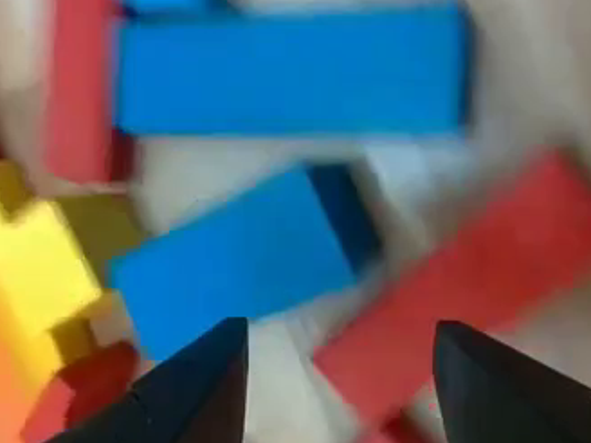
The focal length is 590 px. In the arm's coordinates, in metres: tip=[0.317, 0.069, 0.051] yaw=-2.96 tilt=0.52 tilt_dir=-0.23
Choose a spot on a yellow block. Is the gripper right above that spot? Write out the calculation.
Yellow block: at (35, 245)
Where the gripper would land: (396, 306)
Gap right in the picture ≈ -0.095 m
Gap up in the picture ≈ 0.011 m
Picture right, in the arm's axes = (cos(yaw), sin(yaw)) = (cos(-2.96), sin(-2.96)) = (-0.984, -0.181)
Picture up, in the arm's axes = (-sin(yaw), cos(yaw)) = (0.181, -0.984)
Move = gap right · picture right + gap up · picture up = -0.095 · (-0.984, -0.181) + 0.011 · (0.181, -0.984) = (0.095, 0.006) m
New position = tip + move = (0.317, 0.069) + (0.095, 0.006) = (0.412, 0.075) m
Length of the move = √(0.095² + 0.006²) = 0.095 m
Lined up (within 0.02 m)? 0.095 ≥ 0.02, so no
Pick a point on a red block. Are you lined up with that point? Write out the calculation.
Red block: at (543, 236)
Where the gripper would land: (396, 306)
Gap right in the picture ≈ 0.031 m
Gap up in the picture ≈ 0.018 m
Picture right, in the arm's axes = (cos(yaw), sin(yaw)) = (cos(-2.96), sin(-2.96)) = (-0.984, -0.181)
Picture up, in the arm's axes = (-sin(yaw), cos(yaw)) = (0.181, -0.984)
Move = gap right · picture right + gap up · picture up = 0.031 · (-0.984, -0.181) + 0.018 · (0.181, -0.984) = (-0.027, -0.023) m
New position = tip + move = (0.317, 0.069) + (-0.027, -0.023) = (0.290, 0.046) m
Length of the move = √((-0.027)² + (-0.023)²) = 0.035 m
Lined up (within 0.02 m)? 0.035 ≥ 0.02, so no
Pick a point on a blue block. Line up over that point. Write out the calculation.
Blue block: at (281, 247)
Where the gripper would land: (396, 306)
Gap right in the picture ≈ -0.024 m
Gap up in the picture ≈ 0.014 m
Picture right, in the arm's axes = (cos(yaw), sin(yaw)) = (cos(-2.96), sin(-2.96)) = (-0.984, -0.181)
Picture up, in the arm's axes = (-sin(yaw), cos(yaw)) = (0.181, -0.984)
Move = gap right · picture right + gap up · picture up = -0.024 · (-0.984, -0.181) + 0.014 · (0.181, -0.984) = (0.026, -0.009) m
New position = tip + move = (0.317, 0.069) + (0.026, -0.009) = (0.343, 0.060) m
Length of the move = √(0.026² + (-0.009)²) = 0.028 m
Lined up to begin with (within 0.02 m)? 0.028 ≥ 0.02, so no
